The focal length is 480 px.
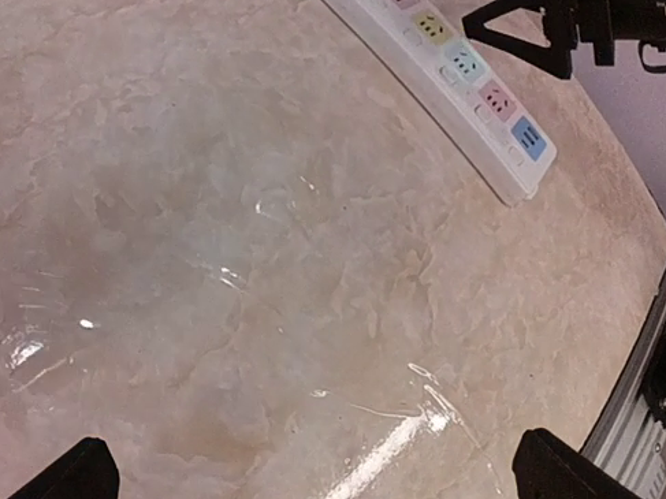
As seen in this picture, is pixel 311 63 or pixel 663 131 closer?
pixel 311 63

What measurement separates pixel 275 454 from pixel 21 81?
272 millimetres

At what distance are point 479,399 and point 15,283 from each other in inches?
11.81

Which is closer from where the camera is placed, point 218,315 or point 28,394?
point 28,394

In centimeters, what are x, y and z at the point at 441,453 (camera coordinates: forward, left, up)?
(29.3, -7.1, -13.3)

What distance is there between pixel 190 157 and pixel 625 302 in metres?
0.43

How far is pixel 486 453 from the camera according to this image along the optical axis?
308 mm

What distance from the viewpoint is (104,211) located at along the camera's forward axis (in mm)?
249

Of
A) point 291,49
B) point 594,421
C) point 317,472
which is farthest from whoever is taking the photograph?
point 594,421

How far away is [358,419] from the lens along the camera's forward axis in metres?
0.28

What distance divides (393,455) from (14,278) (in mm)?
241

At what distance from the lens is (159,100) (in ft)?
0.93

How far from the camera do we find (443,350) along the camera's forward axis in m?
0.32

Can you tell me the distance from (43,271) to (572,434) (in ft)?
1.31

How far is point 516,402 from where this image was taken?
0.33m

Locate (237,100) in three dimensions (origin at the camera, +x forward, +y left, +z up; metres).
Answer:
(0.306, 0.063, 0.099)

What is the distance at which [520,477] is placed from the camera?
0.314 feet

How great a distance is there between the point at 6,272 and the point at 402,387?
24.2cm

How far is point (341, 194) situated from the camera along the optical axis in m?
0.32

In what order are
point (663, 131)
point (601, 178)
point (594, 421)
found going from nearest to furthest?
point (594, 421), point (601, 178), point (663, 131)

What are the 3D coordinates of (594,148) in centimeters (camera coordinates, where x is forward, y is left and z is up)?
(48.7, -29.8, 11.1)

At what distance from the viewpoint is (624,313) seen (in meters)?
0.42

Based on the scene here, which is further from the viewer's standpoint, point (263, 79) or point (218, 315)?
point (263, 79)
